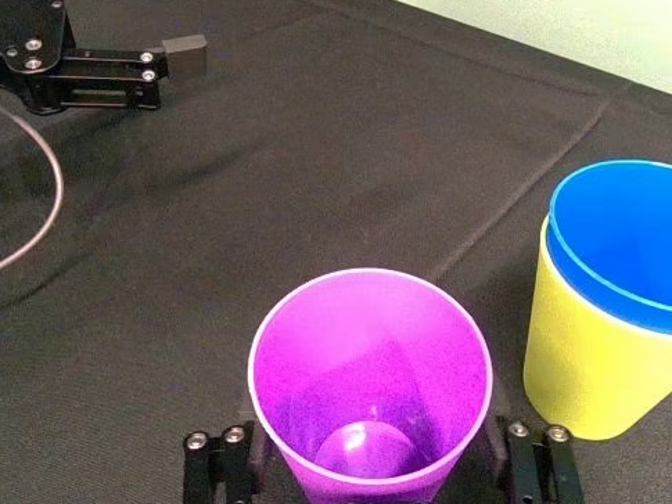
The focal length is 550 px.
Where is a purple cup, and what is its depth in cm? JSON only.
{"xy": [369, 364], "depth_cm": 19.1}
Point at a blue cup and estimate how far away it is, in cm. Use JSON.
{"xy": [656, 241], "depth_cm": 19.1}
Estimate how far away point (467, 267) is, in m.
0.272
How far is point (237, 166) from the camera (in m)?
0.338
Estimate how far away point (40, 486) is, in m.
0.201
